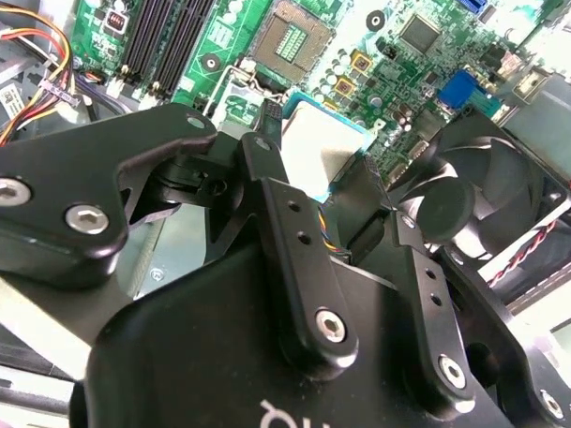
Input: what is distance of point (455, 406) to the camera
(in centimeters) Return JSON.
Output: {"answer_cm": 6.9}
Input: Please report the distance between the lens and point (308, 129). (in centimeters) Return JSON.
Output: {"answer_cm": 15.3}
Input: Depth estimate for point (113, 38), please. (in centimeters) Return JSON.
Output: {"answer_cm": 22.7}
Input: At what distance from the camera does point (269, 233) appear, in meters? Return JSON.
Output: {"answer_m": 0.084}
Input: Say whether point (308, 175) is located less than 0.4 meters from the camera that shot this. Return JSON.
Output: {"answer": true}
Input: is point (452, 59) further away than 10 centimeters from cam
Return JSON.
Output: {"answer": true}
